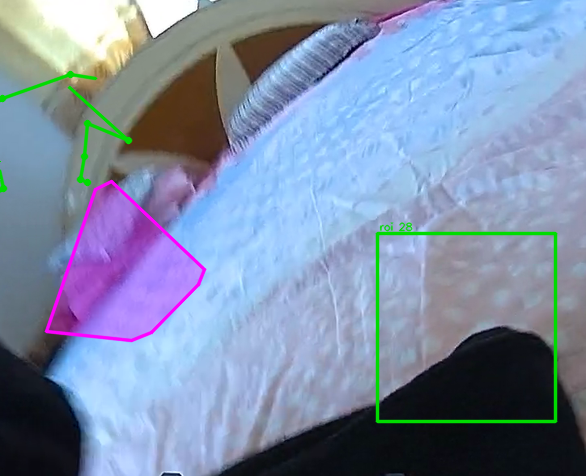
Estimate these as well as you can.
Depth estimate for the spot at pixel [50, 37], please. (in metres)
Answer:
1.76
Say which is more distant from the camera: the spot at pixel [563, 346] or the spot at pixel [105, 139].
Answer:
spot at pixel [105, 139]
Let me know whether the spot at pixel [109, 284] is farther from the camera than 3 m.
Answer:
no
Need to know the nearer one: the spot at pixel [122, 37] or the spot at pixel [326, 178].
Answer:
spot at pixel [326, 178]
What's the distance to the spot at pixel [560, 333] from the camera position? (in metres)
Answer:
0.17
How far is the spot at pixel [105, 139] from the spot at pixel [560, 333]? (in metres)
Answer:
1.98
